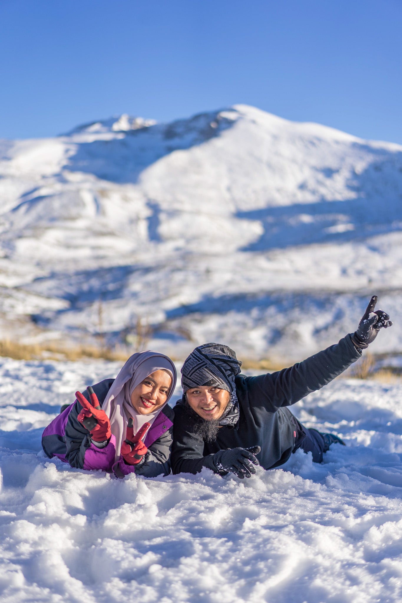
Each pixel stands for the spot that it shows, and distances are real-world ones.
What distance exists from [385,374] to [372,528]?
8127mm

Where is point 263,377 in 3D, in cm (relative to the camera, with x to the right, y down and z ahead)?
(37, 45, 259)

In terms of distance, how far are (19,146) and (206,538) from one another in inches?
2874

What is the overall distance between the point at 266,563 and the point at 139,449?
2.83 ft

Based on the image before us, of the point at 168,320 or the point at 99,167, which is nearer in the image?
the point at 168,320

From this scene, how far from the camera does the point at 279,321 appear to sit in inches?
923

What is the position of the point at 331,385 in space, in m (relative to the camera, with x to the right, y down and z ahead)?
(1.97, 1.27, 6.66)

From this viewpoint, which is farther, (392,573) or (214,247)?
(214,247)

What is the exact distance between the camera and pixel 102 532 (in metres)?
1.76

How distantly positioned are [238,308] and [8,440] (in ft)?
74.0

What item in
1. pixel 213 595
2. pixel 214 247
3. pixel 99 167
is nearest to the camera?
pixel 213 595

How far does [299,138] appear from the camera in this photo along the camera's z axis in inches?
2606

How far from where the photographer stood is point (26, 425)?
370cm

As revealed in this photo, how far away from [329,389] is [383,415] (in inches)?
59.0

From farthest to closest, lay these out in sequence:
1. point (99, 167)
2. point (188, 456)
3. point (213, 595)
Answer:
point (99, 167) → point (188, 456) → point (213, 595)

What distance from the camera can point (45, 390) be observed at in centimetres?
505

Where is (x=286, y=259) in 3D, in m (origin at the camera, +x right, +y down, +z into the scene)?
(7.24, -3.55, 37.62)

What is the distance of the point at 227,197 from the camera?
5578cm

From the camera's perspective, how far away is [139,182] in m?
55.1

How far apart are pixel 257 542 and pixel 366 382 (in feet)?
19.7

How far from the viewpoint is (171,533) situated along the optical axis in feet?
5.82

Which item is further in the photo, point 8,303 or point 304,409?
point 8,303

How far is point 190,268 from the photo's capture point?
107 ft
